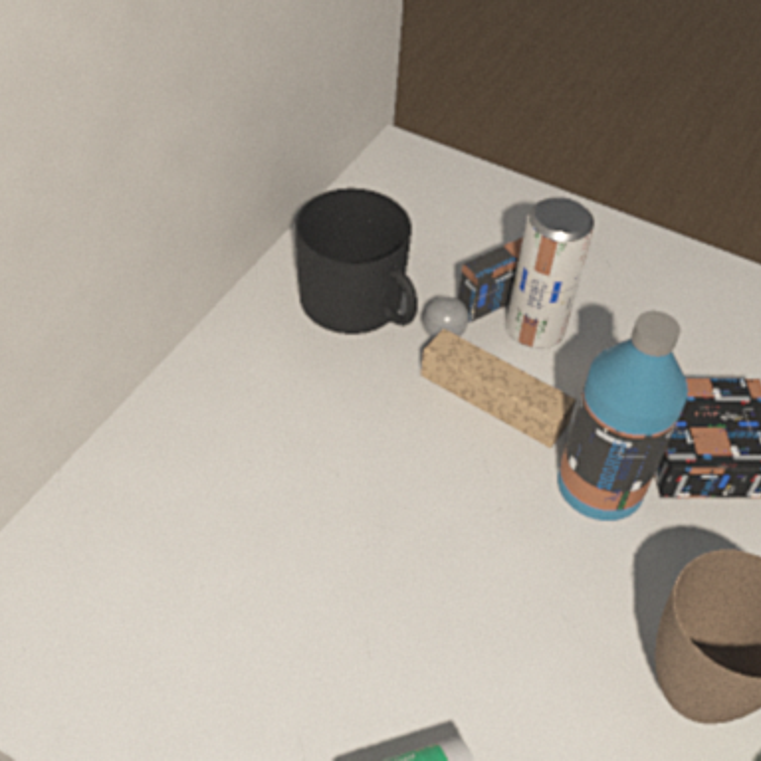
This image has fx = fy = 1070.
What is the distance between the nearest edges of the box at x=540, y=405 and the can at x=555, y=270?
About 5.2 cm
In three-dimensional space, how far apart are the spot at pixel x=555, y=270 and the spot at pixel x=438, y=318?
About 11.0 cm
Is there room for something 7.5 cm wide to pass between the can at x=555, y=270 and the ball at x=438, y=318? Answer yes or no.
No
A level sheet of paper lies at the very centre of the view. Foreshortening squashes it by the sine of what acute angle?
About 49 deg
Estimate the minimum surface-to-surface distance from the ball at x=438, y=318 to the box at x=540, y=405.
About 0.6 cm
